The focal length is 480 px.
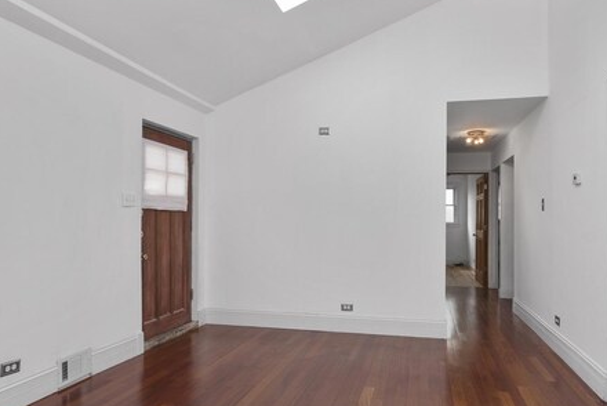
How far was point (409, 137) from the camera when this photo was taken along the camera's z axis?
5.15 meters

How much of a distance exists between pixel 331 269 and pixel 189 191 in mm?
1836

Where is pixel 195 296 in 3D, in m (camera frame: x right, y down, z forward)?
(-1.25, 1.07, 5.48)

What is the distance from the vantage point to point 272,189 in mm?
5487

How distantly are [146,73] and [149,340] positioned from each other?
2483 mm

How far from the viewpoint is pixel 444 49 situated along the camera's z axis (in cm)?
509

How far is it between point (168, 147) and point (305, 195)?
5.15 ft

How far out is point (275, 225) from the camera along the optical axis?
5469mm

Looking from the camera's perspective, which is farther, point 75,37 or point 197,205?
point 197,205

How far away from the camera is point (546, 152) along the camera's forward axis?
4917mm

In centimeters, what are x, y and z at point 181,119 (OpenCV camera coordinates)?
(-130, -89, 507)

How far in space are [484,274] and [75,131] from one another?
711 cm

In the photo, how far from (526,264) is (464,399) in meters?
3.01

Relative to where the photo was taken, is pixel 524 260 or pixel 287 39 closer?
pixel 287 39

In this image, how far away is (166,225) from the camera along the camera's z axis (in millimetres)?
4898

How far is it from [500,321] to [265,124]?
361 cm

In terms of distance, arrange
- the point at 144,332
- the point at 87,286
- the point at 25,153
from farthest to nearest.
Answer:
the point at 144,332 > the point at 87,286 > the point at 25,153

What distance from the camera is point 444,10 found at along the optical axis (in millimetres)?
5122

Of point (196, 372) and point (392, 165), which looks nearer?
point (196, 372)

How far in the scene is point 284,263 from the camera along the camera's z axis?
5434 millimetres

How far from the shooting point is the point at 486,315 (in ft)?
20.1

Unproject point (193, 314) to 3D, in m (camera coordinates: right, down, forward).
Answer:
(-1.27, 1.28, 5.48)

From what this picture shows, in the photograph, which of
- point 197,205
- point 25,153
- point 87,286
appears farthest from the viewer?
point 197,205
